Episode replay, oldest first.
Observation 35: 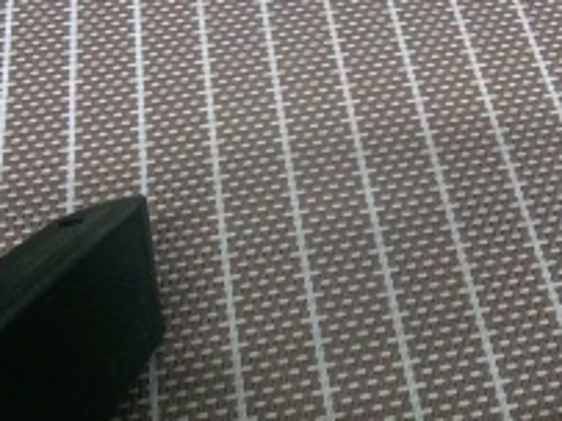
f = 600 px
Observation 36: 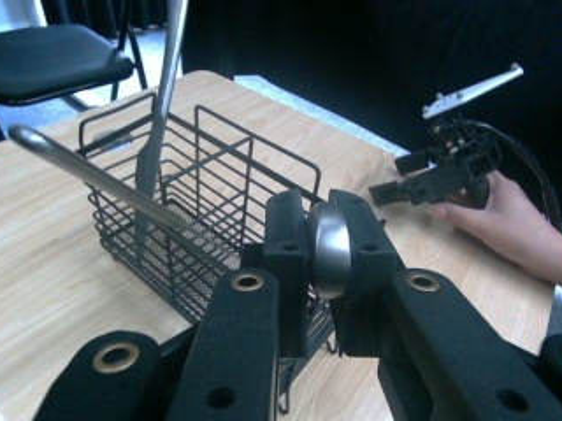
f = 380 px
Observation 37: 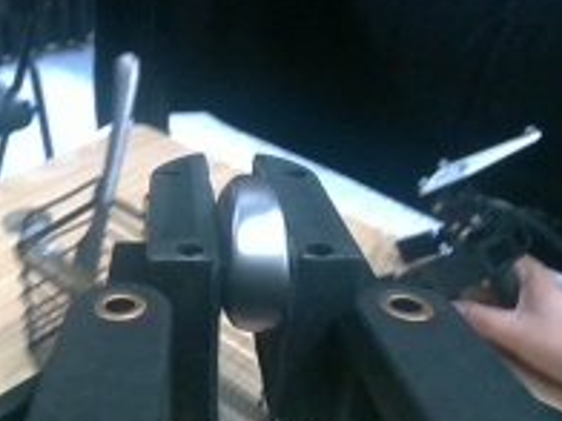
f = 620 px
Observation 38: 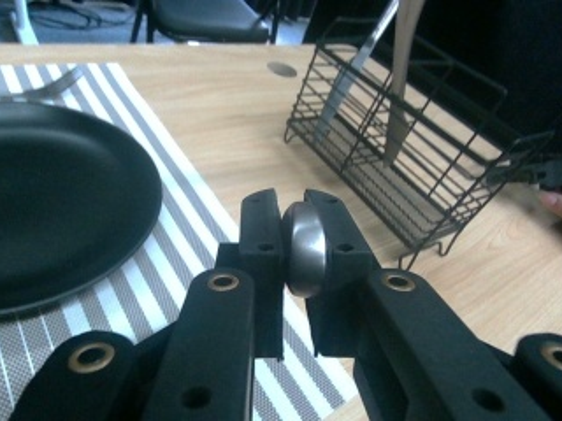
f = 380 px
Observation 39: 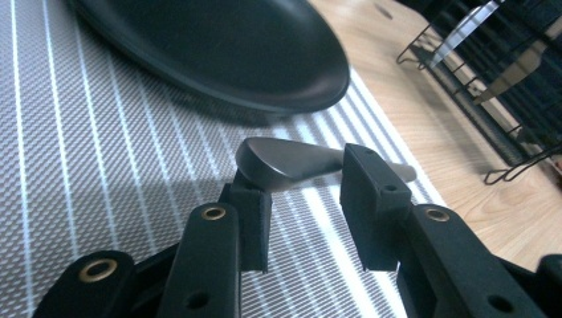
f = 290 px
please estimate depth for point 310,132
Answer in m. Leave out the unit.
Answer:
0.212
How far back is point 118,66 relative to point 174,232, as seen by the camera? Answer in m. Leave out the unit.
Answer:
0.034
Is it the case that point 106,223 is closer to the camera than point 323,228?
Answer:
yes
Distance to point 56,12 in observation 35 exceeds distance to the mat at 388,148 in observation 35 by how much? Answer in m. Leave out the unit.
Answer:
0.026
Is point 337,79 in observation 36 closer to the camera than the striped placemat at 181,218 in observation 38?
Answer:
no
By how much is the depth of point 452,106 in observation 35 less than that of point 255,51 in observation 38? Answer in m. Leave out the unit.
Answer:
0.508
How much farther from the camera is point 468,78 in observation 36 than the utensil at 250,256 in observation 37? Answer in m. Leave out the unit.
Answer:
1.042
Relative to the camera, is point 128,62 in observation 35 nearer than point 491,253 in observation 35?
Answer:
no
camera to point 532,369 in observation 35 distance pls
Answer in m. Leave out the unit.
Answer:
0.086
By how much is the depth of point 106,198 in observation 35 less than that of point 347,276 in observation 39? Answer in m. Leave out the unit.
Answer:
0.045
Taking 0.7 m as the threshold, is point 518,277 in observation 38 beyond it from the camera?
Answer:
no
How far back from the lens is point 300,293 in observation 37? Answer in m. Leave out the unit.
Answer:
0.083
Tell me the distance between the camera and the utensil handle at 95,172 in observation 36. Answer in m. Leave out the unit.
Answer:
0.146
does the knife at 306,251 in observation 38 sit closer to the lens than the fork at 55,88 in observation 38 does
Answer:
yes
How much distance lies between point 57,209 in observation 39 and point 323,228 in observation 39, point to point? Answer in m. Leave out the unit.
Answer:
0.126
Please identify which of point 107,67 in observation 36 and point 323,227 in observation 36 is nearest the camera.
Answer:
point 323,227 in observation 36
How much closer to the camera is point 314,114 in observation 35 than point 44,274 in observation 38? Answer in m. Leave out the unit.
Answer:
0.124
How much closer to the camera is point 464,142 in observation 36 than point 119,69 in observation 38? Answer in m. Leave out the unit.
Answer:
0.077
